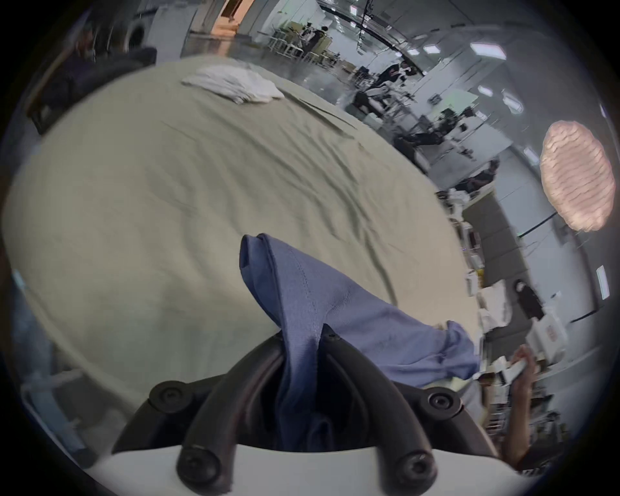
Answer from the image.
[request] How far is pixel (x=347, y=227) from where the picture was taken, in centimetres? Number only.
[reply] 33.4
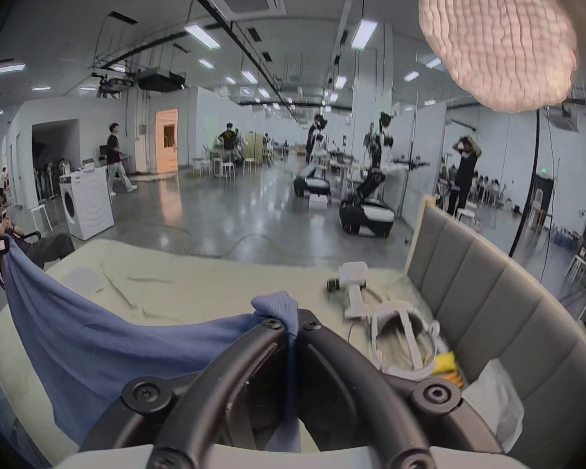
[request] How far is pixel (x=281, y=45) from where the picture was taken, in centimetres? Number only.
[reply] 453.1
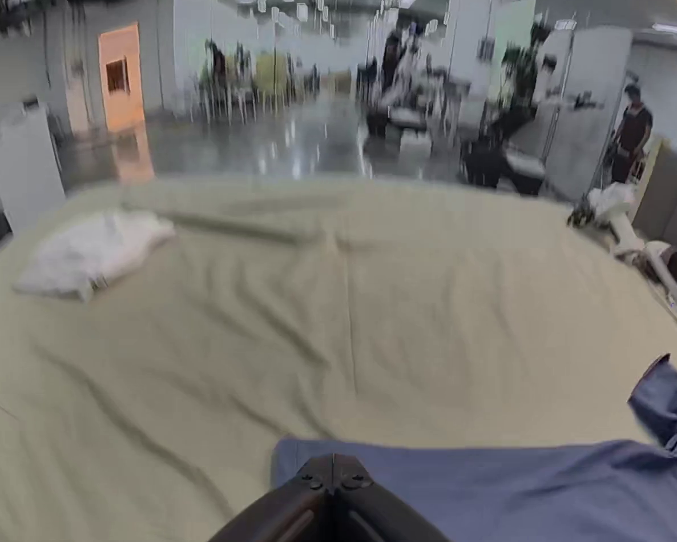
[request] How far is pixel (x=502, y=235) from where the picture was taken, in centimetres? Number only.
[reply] 60.8
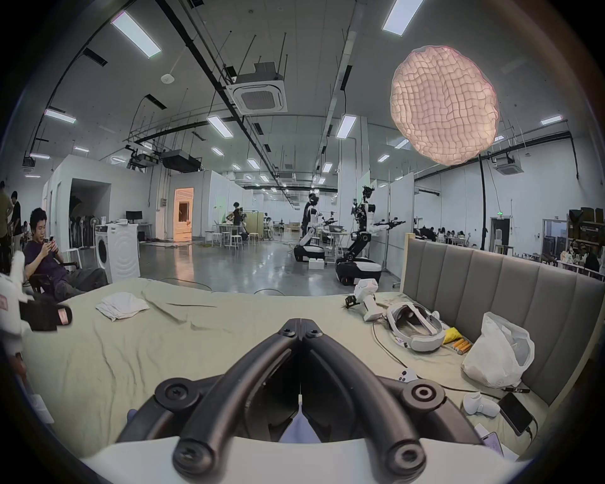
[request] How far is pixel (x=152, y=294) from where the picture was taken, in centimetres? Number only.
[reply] 74.8
